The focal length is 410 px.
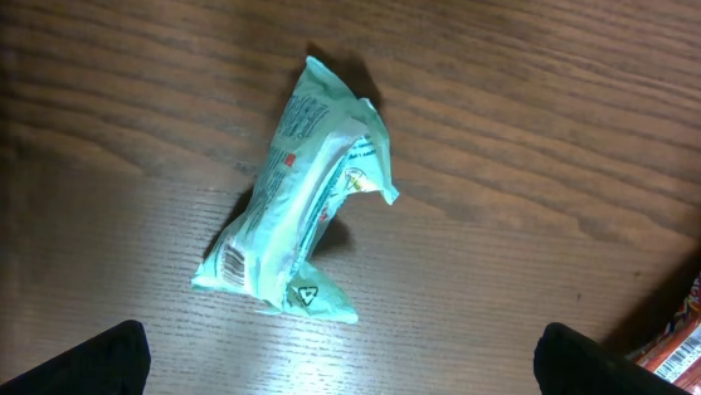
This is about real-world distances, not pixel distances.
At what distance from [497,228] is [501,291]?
0.039m

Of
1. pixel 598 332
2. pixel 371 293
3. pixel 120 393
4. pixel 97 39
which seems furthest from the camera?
pixel 598 332

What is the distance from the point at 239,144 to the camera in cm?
20.6

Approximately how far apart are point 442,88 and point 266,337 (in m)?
0.167

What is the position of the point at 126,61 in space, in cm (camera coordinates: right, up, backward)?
(-10.7, 6.5, -19.1)

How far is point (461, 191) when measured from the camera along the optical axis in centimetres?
22.6

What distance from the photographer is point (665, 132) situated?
0.232m

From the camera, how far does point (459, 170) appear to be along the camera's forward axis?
22.3cm

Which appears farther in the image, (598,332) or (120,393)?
(598,332)

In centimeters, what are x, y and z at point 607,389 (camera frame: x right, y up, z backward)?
(4.5, -3.4, -7.2)

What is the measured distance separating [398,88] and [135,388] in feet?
0.561

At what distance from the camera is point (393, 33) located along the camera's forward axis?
0.203 m

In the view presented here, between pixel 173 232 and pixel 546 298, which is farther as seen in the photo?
pixel 546 298

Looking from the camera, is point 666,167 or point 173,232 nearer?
point 173,232

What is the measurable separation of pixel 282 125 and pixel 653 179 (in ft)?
0.699

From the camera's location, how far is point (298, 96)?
188 mm

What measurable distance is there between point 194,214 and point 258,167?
0.137 ft

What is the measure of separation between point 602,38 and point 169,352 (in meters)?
0.290

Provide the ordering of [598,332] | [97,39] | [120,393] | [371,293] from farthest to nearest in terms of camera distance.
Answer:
[598,332], [371,293], [97,39], [120,393]

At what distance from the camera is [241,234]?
0.177 metres

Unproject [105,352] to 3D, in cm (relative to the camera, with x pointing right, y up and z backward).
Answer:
(-5.0, -3.2, -8.0)

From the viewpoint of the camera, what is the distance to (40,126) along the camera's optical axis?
0.632 feet

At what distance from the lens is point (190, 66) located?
7.69 inches
